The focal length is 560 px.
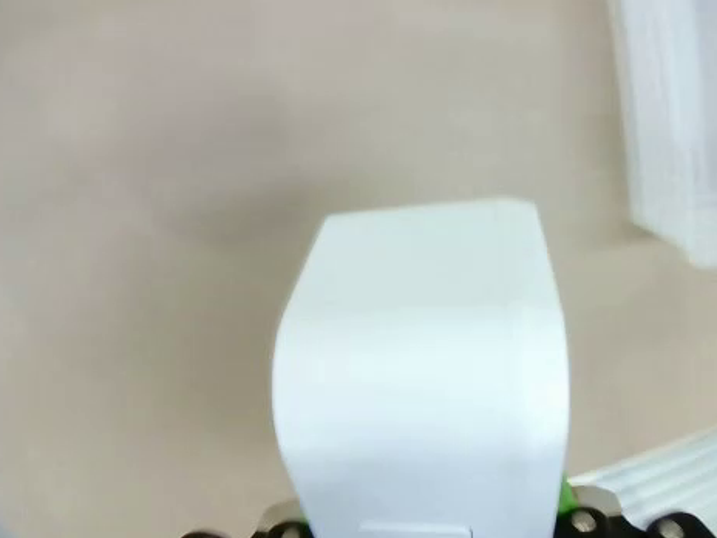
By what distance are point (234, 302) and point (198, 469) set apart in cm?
11.6

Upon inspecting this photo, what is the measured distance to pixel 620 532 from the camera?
0.10 meters

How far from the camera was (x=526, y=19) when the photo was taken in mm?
285

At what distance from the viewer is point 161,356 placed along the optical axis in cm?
31.5

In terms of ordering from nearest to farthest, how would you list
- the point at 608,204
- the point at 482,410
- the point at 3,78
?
the point at 482,410 < the point at 3,78 < the point at 608,204

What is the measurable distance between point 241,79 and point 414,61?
0.303 feet

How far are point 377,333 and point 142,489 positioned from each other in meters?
0.32

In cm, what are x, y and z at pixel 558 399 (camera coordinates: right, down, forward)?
(2.9, 1.9, 7.5)

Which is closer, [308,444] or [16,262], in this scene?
[308,444]

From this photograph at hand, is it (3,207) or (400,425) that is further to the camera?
(3,207)

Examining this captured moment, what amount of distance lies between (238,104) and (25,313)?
0.588ft

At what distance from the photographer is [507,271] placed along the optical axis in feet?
0.29

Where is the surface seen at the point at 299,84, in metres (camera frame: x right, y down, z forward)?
(-0.032, -0.097, 0.285)

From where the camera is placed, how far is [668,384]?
0.36 metres

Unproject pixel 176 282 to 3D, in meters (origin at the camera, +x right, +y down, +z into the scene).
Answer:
(-0.103, 0.007, 0.306)

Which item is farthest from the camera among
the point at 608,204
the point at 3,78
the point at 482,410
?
the point at 608,204

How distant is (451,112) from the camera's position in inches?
11.67

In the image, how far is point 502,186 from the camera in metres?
0.31

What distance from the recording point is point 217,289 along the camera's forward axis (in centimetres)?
30.9

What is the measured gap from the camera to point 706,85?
30.2 centimetres

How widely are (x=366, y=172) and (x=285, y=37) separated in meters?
0.09

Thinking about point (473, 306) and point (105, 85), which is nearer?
point (473, 306)

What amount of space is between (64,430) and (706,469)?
679 millimetres
